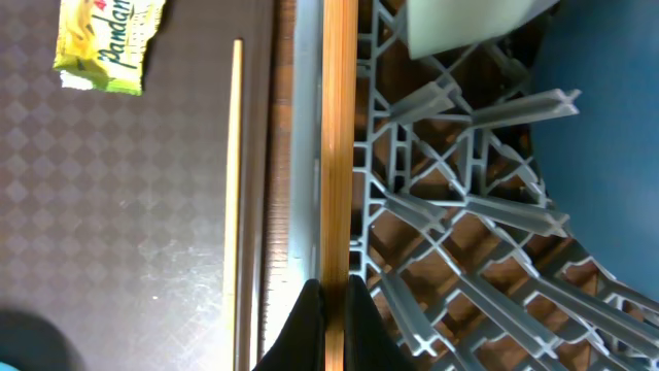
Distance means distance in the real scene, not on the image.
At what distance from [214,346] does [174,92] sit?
174mm

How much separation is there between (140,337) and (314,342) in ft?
0.723

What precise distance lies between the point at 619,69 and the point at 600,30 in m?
0.023

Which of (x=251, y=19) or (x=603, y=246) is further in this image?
(x=251, y=19)

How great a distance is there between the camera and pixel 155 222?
22.2cm

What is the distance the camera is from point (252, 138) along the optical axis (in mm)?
219

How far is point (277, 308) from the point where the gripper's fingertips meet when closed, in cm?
14.8

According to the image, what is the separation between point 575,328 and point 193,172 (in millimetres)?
280

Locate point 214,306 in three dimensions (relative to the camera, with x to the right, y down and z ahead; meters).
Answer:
(-0.076, 0.084, 0.228)

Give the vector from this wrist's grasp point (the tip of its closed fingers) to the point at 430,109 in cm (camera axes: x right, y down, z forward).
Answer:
(4.7, -6.8, 5.6)

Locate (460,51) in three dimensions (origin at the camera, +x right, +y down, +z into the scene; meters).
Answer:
(0.086, -0.085, 0.212)

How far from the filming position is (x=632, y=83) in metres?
0.128

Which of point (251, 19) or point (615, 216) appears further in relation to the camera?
point (251, 19)

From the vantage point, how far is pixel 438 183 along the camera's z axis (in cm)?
22.2

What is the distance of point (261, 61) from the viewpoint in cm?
21.5

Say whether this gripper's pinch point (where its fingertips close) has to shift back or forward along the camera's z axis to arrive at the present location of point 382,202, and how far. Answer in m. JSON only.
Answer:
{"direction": "forward", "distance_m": 0.119}

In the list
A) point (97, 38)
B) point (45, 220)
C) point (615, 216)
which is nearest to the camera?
point (615, 216)

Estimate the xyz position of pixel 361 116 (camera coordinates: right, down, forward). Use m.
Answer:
(0.023, -0.043, 0.214)

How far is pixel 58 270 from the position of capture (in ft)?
0.734

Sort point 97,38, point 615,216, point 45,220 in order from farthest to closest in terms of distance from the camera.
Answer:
point 45,220 → point 97,38 → point 615,216

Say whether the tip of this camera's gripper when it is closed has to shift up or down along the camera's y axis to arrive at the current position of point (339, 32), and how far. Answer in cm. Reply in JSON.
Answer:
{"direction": "up", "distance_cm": 7.0}

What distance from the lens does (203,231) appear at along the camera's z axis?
0.733 ft

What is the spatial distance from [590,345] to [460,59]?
224mm

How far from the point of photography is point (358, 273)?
0.216 metres

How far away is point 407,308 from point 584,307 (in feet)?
0.387

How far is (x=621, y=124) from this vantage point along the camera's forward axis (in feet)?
0.428

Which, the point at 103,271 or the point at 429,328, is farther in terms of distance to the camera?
the point at 103,271
